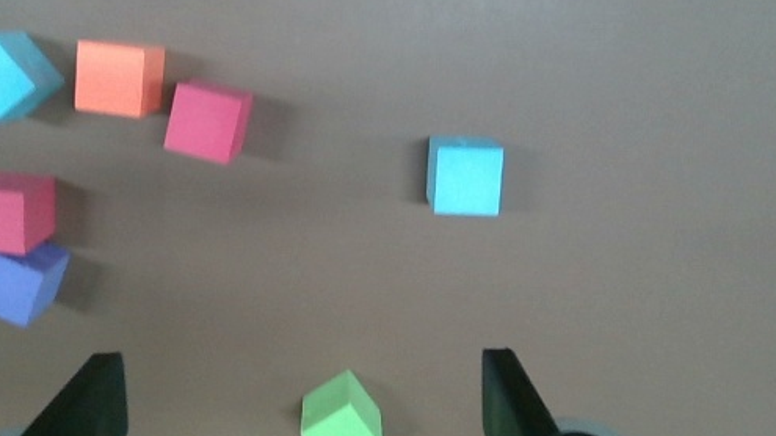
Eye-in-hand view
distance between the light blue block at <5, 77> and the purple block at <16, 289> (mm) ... 201
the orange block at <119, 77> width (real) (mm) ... 72
